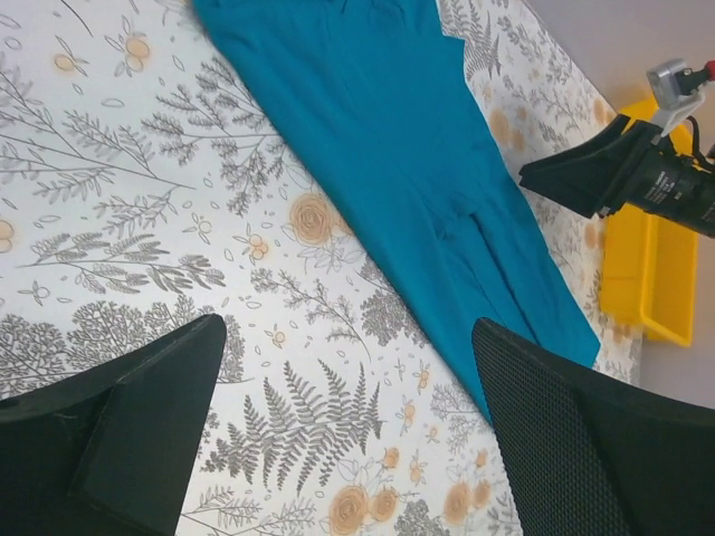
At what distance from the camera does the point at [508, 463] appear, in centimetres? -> 11.3 centimetres or so.
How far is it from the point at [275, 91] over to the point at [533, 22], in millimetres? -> That's roughly 425 millimetres.
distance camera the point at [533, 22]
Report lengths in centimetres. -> It's about 55.7 centimetres away.
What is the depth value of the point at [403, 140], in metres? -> 0.389 metres, roughly.
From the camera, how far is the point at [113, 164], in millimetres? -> Around 252 millimetres.
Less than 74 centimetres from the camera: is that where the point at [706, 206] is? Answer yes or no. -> Yes
